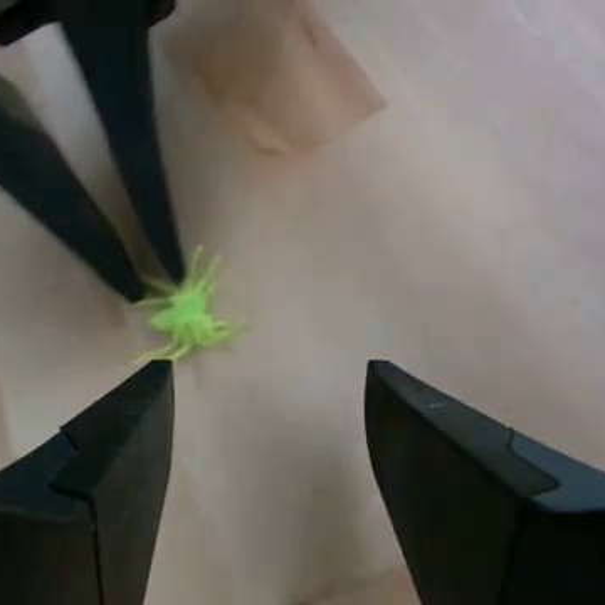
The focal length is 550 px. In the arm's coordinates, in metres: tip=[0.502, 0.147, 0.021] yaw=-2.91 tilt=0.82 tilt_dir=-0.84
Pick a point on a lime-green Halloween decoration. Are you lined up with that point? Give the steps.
Lime-green Halloween decoration: at (195, 330)
Spot straight below the gripper: (311, 406)
Offset right in the image ~ -0.028 m
Offset up in the image ~ 0.020 m
Image right, in the arm's axes = (cos(yaw), sin(yaw)) = (cos(-2.91), sin(-2.91)) = (-0.973, -0.230)
Image up, in the arm's axes = (-sin(yaw), cos(yaw)) = (0.230, -0.973)
Move = offset right * image right + offset up * image up = -0.028 * (-0.973, -0.230) + 0.020 * (0.230, -0.973) = (0.032, -0.013) m
New position = tip + move = (0.502, 0.147) + (0.032, -0.013) = (0.534, 0.134) m
Distance to move = sqrt(0.032**2 + (-0.013)**2) = 0.035 m
Lined up (within 0.02 m)? 0.035 >= 0.02, so no
